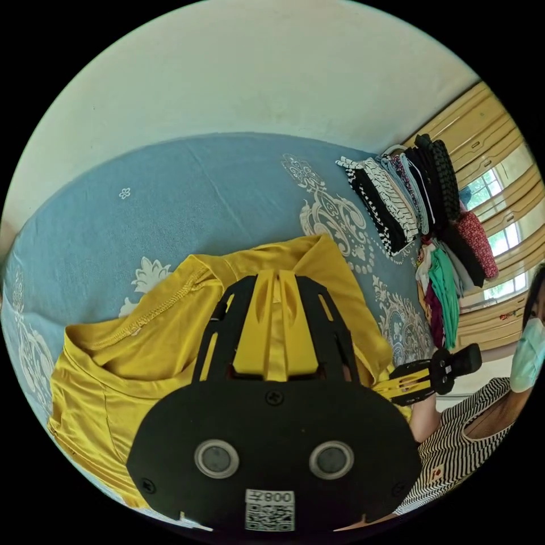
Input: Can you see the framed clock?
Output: no
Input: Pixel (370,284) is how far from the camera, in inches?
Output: 18.3
